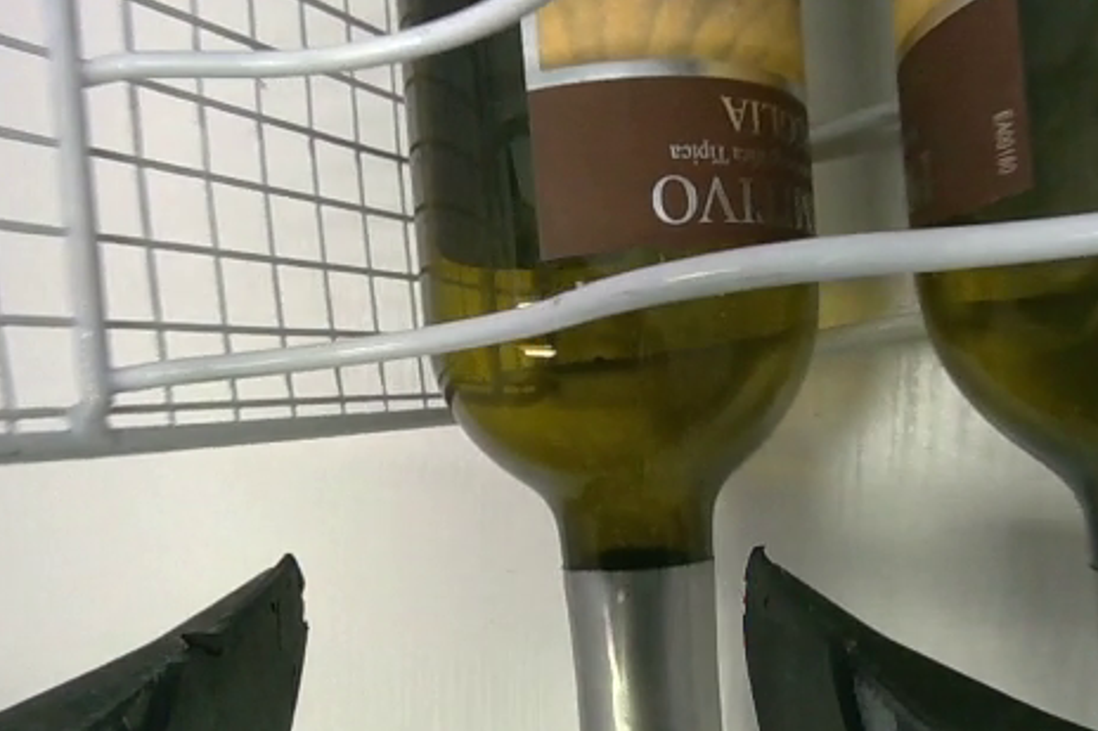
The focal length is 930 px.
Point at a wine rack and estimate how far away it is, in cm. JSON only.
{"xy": [140, 117], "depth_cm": 30.6}
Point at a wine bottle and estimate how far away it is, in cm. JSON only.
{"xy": [614, 136], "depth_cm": 13.7}
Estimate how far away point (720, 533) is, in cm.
21.6
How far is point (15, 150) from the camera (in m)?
0.343
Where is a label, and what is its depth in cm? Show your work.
Location: (666, 60)
Edges: (528, 86), (802, 68)
Span in the image = √((802 - 528)² + (86 - 68)²) = 275 px
True span ≈ 4.4 cm
Distance = focal length × true span / span in the image = 930 × 4.4 / 275 = 14.9 cm
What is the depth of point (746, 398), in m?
0.151
